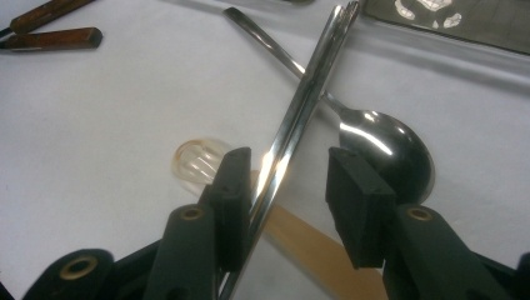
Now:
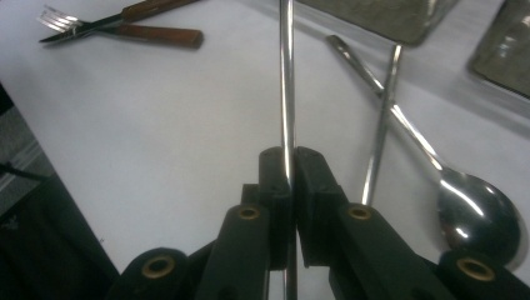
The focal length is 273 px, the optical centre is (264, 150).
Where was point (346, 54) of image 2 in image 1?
[244, 23]
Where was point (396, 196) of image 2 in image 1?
[306, 152]
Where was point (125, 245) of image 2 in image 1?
[24, 270]
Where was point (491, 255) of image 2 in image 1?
[401, 188]
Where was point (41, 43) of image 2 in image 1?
out of view
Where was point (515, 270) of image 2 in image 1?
[427, 198]
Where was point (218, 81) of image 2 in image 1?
[119, 76]
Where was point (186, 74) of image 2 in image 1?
[86, 75]
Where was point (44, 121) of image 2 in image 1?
out of view
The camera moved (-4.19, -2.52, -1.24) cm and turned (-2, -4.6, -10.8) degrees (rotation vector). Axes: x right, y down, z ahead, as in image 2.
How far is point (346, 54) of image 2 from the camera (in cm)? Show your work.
Same point in image 1: (244, 23)
Lens distortion: small
Without the rotation = (244, 23) rotated by (2, 4.6, 10.8) degrees = (291, 12)
Disparity in x = 291 - 346 = -55 px
Pixels from centre = 291 - 264 = 27 px
Depth = (focal length × move right - pixels from centre × move ahead) / disparity = (273 × (-4.19) - 27 × (-1.24)) / (-55) = (-1143.87 - (-33.48)) / (-55) = -1110.39 / (-55) = 20.2 cm
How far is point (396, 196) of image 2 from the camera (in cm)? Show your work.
Same point in image 1: (306, 152)
Lens distortion: small
Without the rotation = (306, 152) rotated by (2, 4.6, 10.8) degrees = (328, 153)
Disparity in x = 328 - 396 = -68 px
Pixels from centre = 328 - 264 = 64 px
Depth = (focal length × move right - pixels from centre × move ahead) / disparity = (273 × (-4.19) - 64 × (-1.24)) / (-68) = (-1143.87 - (-79.36)) / (-68) = -1064.51 / (-68) = 15.7 cm
